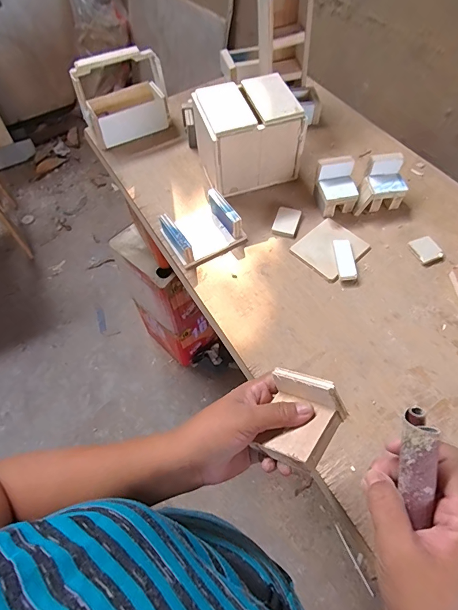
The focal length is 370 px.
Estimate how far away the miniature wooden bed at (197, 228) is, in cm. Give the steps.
Edge pixels: (169, 246), (236, 211)
True size ≈ 12.7 cm
Apparent size = √((236 − 169)² + (246 − 211)²) = 76 px
Depth = focal length × true size / apparent size = 370 × 12.7 / 76 = 61.8 cm
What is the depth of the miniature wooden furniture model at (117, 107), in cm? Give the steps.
Edge pixels: (109, 52), (137, 139)
True size ≈ 18.7 cm
Apparent size = √((137 − 109)² + (139 − 52)²) = 91 px
Depth = focal length × true size / apparent size = 370 × 18.7 / 91 = 76.0 cm
